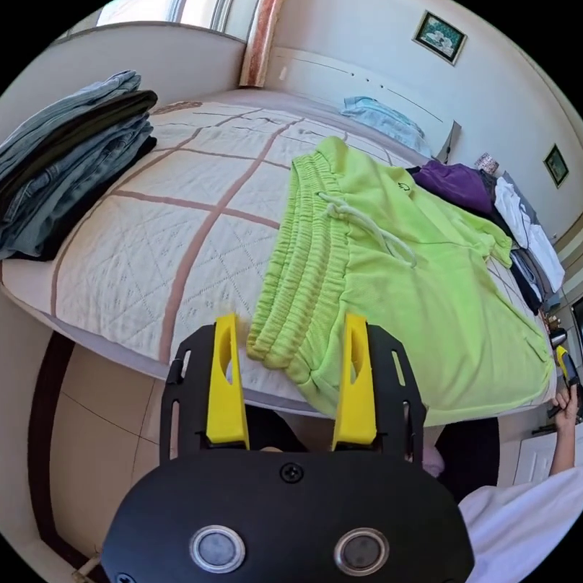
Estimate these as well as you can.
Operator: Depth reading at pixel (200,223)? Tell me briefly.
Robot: Maybe 207 mm.
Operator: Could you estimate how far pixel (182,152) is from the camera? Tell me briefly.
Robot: The camera is 314 mm from pixel (182,152).
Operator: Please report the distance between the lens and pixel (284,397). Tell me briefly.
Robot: That's 188 mm.
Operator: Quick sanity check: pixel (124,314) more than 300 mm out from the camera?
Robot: No.
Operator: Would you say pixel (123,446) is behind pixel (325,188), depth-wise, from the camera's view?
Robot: Yes.
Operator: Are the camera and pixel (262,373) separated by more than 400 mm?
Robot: No.
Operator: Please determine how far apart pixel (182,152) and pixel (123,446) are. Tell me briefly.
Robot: Best guess: 898 mm.
